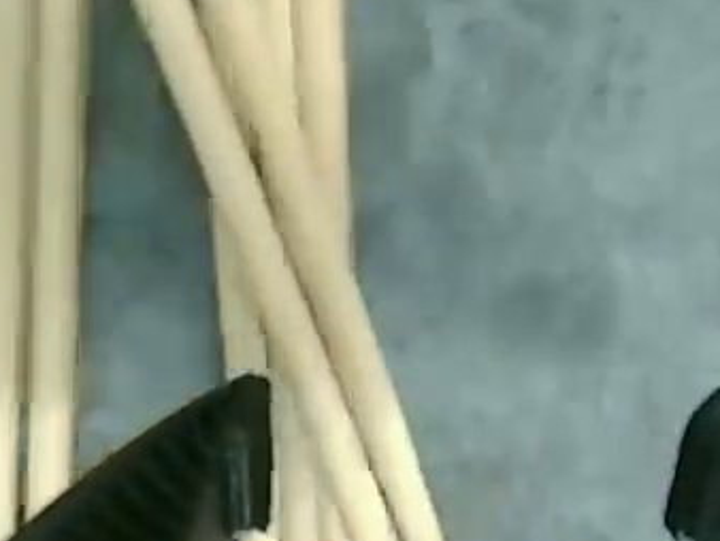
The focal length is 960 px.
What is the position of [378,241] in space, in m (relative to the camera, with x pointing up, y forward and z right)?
(0.004, 0.135, 0.003)

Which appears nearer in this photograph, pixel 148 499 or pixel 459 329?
pixel 148 499

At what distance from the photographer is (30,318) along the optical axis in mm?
131

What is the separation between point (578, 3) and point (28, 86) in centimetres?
7.4

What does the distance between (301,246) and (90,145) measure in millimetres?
32

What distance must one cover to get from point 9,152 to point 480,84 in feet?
0.207

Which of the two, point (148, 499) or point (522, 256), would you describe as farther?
point (522, 256)

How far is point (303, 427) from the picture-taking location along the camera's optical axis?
0.135m

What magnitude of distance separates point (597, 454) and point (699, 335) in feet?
0.076

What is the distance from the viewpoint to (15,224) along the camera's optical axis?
4.95 inches

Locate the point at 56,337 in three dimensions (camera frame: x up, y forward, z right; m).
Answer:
(-0.009, 0.130, -0.041)

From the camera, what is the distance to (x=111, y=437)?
13.8cm

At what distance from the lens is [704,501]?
10.2 centimetres

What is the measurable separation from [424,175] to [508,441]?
0.138ft

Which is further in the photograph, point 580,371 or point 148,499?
point 580,371

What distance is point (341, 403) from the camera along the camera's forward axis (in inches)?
5.21

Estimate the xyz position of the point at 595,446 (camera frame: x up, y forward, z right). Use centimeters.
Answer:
(-2.6, 14.5, 3.5)

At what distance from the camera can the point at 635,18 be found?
0.131m

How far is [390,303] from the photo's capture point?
0.450 ft

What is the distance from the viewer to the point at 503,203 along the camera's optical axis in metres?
0.135
